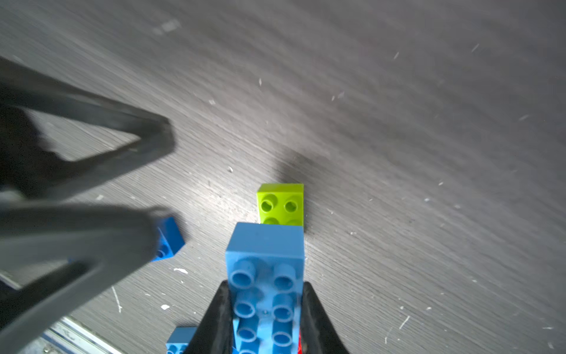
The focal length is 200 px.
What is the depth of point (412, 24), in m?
0.126
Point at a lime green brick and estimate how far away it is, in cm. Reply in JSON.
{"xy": [280, 197], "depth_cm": 12.9}
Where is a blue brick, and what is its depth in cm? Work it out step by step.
Location: (266, 248)
Edge pixels: (229, 288), (302, 288)
Apparent size = 302 - 229 = 73 px
Real size: about 3.0 cm
Distance from the camera = focal length * real size / apparent size = 200 * 3.0 / 73 = 8.2 cm
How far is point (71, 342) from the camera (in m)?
0.292
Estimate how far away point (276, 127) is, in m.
0.158
